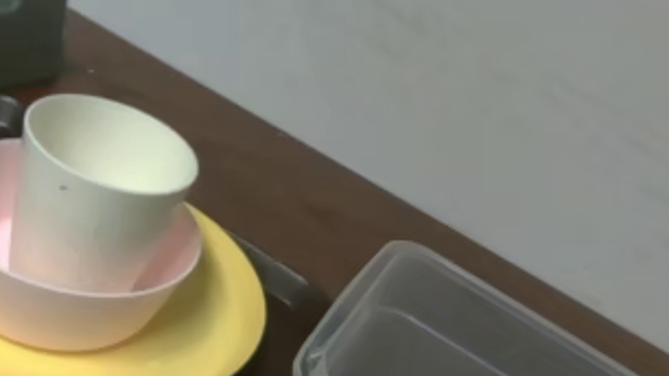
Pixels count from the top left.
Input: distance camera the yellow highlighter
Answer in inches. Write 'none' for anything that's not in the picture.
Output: none
Input: i need the depth for the pink bowl
Answer in inches. Write 'none' for anything that's not in the picture.
Output: about 11.3in
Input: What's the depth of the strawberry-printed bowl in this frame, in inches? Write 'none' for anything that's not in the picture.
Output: none
Input: How far is the spot at (14,331) away from the spot at (654,180), in inches?
Output: about 18.9in
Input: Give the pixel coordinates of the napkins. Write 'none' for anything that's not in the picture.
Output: none
